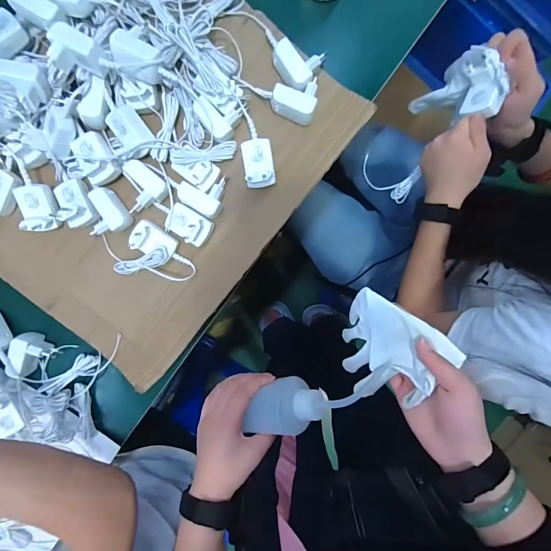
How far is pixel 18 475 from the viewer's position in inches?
13.37

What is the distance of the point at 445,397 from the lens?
31.5 centimetres

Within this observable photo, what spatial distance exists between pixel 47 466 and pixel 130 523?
122mm

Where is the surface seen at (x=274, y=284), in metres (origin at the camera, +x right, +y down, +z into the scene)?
(-0.004, 0.033, 1.230)

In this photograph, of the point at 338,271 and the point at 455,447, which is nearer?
the point at 455,447

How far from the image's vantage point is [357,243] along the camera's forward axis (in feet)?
2.29

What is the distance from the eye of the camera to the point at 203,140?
0.47 m

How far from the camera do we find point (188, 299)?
1.635 feet

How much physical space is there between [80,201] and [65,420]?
0.33 metres

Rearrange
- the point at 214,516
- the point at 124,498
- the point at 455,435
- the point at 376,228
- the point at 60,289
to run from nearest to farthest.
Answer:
1. the point at 455,435
2. the point at 214,516
3. the point at 124,498
4. the point at 60,289
5. the point at 376,228

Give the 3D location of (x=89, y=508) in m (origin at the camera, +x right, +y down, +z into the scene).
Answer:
(-0.207, 0.260, 0.377)

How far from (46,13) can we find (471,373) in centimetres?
60.8

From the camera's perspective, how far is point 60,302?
19.08 inches

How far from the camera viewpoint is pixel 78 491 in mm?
376

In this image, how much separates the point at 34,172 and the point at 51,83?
0.402 feet

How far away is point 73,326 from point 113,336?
0.06 meters

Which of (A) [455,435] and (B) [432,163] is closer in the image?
(A) [455,435]

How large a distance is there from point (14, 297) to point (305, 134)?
18.97 inches

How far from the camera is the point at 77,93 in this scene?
1.378 ft

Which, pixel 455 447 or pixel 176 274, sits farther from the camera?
pixel 176 274

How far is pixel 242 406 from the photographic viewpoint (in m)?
0.38

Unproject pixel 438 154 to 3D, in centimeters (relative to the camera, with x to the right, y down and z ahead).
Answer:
(20.4, -15.2, 42.5)

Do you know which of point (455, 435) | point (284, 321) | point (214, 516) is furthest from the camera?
point (284, 321)
